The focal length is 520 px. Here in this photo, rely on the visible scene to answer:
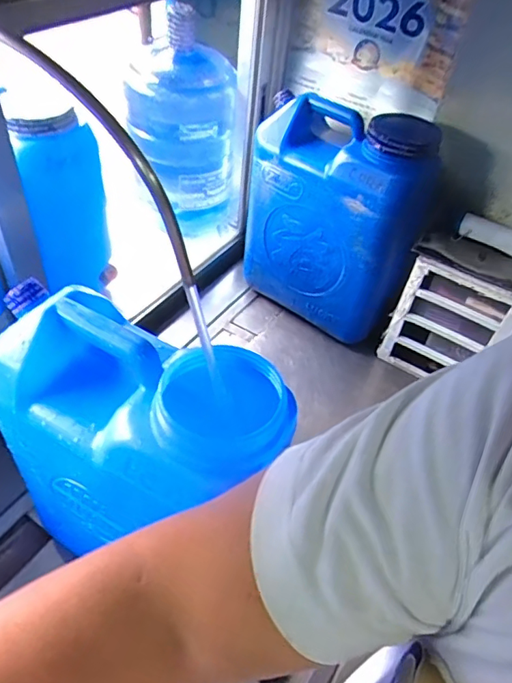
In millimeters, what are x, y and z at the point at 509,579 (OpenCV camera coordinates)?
(92, 86, 187)

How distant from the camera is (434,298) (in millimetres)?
971

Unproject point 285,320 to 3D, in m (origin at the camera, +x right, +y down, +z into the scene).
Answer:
(0.065, -0.047, 1.164)

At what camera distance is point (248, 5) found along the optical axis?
37.55 inches

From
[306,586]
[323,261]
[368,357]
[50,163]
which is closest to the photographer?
[306,586]

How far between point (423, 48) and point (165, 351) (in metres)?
0.76

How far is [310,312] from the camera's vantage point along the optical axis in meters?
1.12

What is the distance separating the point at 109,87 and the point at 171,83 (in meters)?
0.15

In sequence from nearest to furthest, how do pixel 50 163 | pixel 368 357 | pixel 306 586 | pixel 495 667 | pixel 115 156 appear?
pixel 495 667
pixel 306 586
pixel 50 163
pixel 368 357
pixel 115 156

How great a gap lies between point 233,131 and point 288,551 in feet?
3.88

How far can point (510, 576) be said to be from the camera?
0.19m

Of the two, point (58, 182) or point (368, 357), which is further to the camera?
point (368, 357)

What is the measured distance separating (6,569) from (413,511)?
78.6 centimetres

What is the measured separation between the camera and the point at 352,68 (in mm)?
1001

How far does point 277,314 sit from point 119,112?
58.5cm

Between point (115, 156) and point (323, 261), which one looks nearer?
point (323, 261)

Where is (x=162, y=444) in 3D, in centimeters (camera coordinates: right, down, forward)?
(-8.1, 8.9, 45.0)

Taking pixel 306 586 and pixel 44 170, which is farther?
pixel 44 170

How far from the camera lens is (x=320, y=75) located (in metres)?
1.04

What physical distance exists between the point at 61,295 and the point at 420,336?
0.73m

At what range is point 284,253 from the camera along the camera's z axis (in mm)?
1067

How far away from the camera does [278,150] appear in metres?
0.97

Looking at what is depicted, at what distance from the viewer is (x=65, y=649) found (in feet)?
0.83
